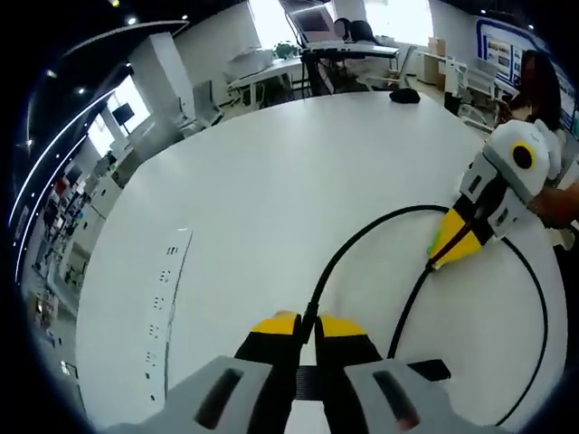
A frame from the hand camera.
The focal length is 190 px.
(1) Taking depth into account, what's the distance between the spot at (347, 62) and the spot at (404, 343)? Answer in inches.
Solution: roughly 76 in
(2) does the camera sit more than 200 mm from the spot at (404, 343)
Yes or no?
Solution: no
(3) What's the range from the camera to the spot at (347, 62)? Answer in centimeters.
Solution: roughly 124 cm
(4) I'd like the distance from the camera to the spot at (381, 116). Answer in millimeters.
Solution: roughly 335 mm
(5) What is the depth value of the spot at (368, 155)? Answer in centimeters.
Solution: roughly 26 cm
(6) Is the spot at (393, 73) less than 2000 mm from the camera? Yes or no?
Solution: yes
